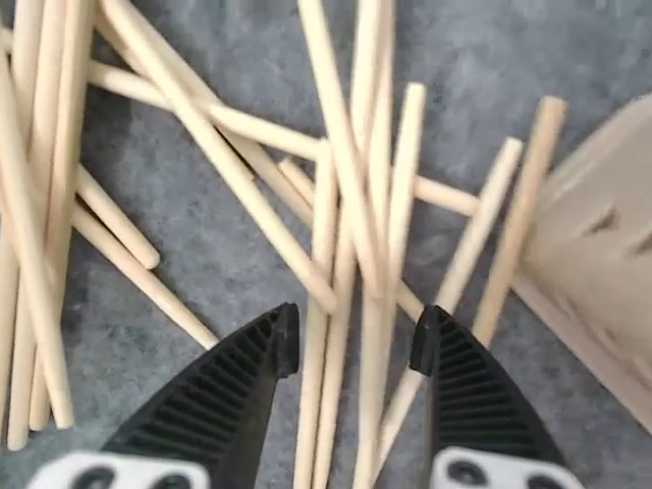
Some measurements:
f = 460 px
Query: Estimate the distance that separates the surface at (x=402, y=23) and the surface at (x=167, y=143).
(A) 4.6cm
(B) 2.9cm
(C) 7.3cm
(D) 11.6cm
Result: C
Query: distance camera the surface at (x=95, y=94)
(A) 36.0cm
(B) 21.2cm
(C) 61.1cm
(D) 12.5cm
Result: D
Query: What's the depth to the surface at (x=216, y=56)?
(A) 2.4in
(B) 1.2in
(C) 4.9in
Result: C
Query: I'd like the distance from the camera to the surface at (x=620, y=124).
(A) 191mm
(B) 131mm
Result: B
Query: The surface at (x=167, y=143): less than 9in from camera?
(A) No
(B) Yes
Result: B
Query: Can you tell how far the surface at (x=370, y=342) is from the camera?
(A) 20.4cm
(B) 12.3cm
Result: B
